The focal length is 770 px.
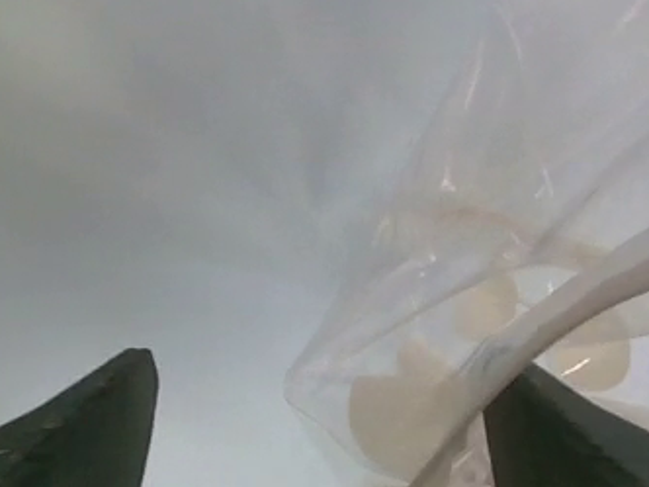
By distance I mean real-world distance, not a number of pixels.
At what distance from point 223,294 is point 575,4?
170 mm

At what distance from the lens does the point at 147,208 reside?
21.0 cm

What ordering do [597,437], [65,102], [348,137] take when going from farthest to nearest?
[348,137], [65,102], [597,437]

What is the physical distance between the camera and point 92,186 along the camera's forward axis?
203mm

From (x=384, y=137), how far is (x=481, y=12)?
0.206 feet

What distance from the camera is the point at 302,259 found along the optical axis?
0.764ft

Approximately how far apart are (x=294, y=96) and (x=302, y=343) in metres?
0.07

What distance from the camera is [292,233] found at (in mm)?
230

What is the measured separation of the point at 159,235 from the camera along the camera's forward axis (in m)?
0.21

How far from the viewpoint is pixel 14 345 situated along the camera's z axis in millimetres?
197

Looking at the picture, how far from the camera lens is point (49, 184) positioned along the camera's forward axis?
0.20 meters

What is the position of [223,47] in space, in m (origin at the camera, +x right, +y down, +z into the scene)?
(-0.028, -0.055, 0.215)

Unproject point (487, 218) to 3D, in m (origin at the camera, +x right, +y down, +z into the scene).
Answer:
(0.055, -0.009, 0.256)

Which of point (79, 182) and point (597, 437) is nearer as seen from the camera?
point (597, 437)

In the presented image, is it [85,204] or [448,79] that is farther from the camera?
[448,79]

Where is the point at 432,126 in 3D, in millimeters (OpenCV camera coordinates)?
(37, -40, 259)

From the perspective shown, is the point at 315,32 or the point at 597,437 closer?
the point at 597,437

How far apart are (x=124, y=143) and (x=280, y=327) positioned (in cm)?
7.1

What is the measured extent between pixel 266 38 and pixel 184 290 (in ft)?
0.25

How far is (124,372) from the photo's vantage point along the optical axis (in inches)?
5.12

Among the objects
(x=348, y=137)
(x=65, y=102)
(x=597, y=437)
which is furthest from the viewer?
(x=348, y=137)

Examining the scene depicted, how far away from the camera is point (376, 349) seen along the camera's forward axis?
0.24m

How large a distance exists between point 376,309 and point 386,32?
8.9cm
